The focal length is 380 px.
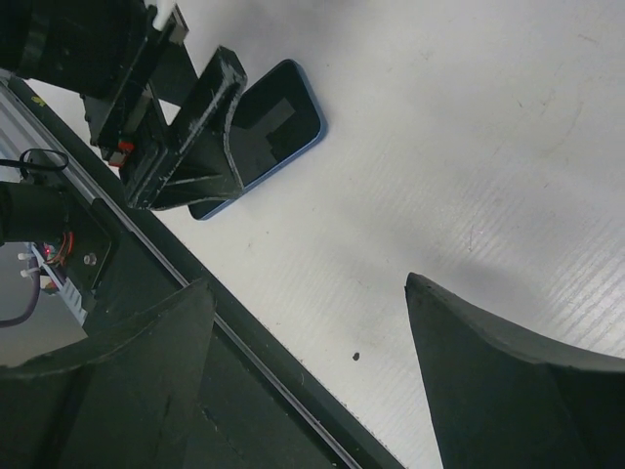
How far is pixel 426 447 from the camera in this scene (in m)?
0.239

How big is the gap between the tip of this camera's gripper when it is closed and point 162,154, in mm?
104

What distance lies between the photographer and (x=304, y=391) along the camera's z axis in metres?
0.285

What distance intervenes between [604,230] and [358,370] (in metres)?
0.167

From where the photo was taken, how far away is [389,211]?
0.826 ft

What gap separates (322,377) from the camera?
0.905 feet

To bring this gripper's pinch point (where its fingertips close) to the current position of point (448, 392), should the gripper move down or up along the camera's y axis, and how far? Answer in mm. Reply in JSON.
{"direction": "down", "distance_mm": 25}

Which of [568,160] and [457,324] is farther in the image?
[568,160]

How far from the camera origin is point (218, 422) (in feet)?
1.046

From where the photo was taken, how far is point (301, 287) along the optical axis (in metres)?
0.285

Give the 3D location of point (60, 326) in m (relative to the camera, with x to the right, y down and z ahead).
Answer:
(-0.299, 0.103, 0.445)

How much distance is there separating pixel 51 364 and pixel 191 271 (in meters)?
0.280

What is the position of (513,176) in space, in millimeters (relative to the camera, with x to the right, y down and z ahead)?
(114, -36, 216)

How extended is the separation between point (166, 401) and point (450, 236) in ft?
0.609

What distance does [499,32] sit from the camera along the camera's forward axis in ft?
0.721

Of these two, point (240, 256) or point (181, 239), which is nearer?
point (240, 256)

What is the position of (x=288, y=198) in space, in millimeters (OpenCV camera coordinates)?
(-19, -31, 291)

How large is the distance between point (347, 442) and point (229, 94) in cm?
23.8

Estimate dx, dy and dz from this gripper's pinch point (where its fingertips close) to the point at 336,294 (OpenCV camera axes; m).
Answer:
(0.018, 0.021, 0.121)

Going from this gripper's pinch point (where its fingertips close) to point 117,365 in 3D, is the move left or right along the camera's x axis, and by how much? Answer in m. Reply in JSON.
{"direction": "left", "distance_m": 0.038}

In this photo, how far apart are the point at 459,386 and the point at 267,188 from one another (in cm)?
23.0

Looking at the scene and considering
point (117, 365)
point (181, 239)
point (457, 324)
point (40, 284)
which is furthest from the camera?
point (40, 284)

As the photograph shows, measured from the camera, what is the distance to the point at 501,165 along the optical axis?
0.219 metres

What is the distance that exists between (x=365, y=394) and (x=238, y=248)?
14.9 centimetres

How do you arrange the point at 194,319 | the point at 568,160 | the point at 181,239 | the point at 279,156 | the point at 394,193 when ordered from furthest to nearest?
1. the point at 181,239
2. the point at 279,156
3. the point at 394,193
4. the point at 568,160
5. the point at 194,319

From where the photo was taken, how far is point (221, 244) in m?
0.324

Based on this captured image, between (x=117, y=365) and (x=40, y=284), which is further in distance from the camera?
(x=40, y=284)
